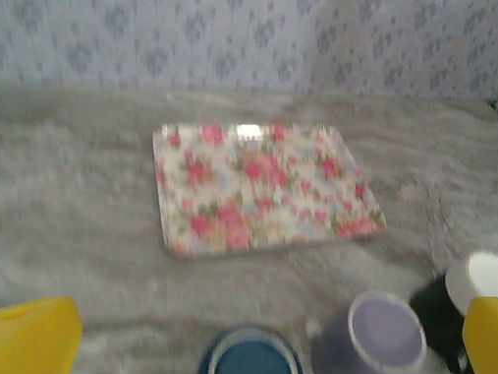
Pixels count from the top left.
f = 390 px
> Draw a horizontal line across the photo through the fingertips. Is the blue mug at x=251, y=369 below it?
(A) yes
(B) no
A
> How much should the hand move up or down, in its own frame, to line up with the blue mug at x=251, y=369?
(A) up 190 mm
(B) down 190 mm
B
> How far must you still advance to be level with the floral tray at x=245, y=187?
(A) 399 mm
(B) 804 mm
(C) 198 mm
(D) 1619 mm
A
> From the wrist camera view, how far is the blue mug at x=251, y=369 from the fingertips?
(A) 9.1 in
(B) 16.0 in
A
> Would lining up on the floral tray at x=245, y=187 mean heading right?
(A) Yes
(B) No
B
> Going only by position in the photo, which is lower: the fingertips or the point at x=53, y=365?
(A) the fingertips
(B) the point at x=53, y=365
B
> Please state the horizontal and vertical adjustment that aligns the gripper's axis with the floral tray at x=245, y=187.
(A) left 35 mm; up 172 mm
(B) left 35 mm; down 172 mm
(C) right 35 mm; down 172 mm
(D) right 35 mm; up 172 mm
B
